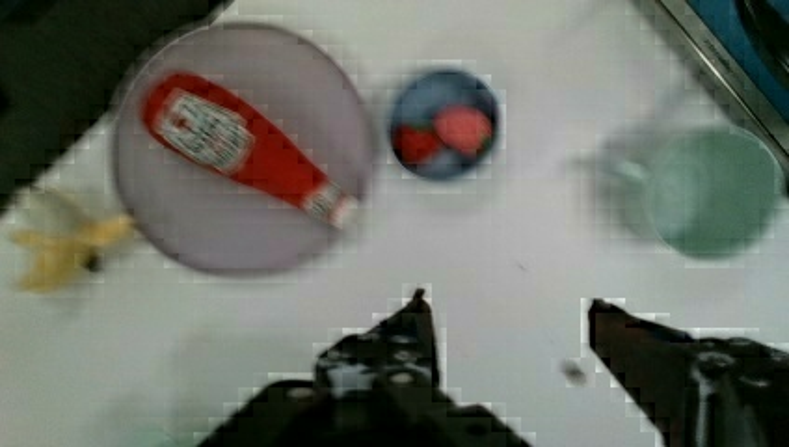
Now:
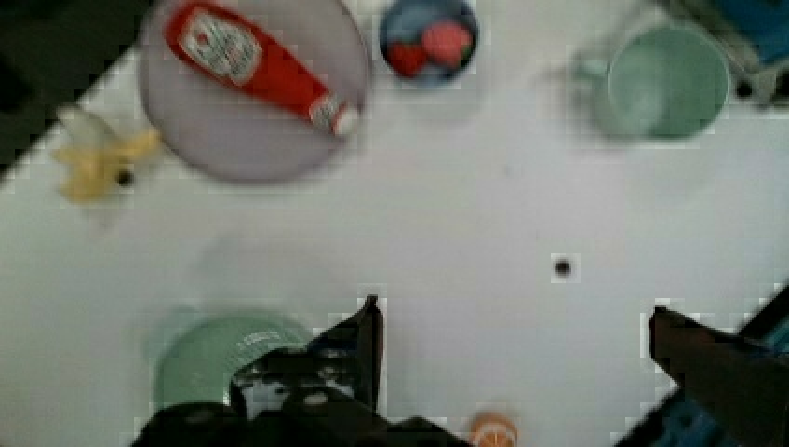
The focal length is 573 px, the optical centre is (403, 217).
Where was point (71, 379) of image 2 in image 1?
out of view
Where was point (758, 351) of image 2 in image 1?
on the gripper
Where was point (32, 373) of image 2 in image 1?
out of view
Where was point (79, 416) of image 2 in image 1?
out of view
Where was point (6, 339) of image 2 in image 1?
out of view
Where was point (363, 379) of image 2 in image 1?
on the gripper
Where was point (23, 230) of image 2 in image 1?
out of view
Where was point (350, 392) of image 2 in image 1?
on the gripper
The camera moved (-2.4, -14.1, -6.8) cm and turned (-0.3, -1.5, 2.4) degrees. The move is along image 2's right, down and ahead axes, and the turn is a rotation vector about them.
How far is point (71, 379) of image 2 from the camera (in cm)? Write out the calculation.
Match in image 1: out of view, so can't triangulate
Estimated depth ≈ 66.0 cm
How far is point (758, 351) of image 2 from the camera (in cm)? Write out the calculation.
Match in image 1: it moves with the camera, so can't triangulate
Estimated depth ≈ 12.8 cm
